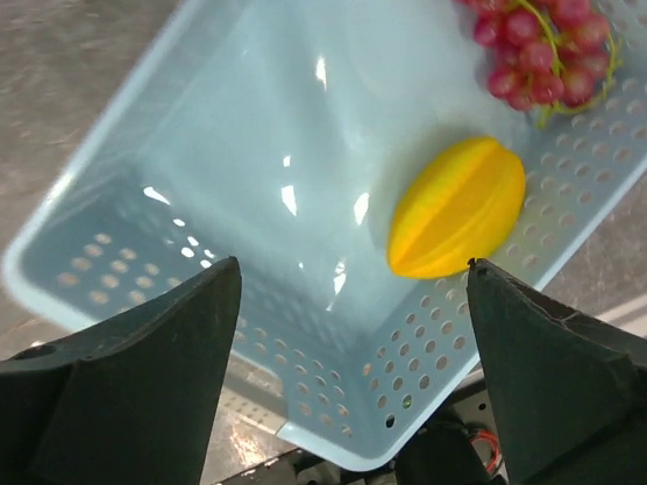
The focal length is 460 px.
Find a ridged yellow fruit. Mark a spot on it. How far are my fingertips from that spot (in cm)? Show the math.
Where the fingertips would meet: pixel (352, 264), depth ≈ 14.9 cm
Ridged yellow fruit: pixel (457, 208), depth ≈ 25.4 cm
Ahead = object depth − fingertip depth = 25.4 − 14.9 = 10.5 cm
Right of the fingertips ≈ 5.7 cm
Down from the fingertips ≈ -1.9 cm
Distance = √(ahead² + right² + down²) = √(10.5² + 5.7² + (-1.9)²) = 12.1 cm
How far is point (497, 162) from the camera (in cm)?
25.5
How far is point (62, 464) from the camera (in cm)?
6.3
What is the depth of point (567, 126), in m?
0.28
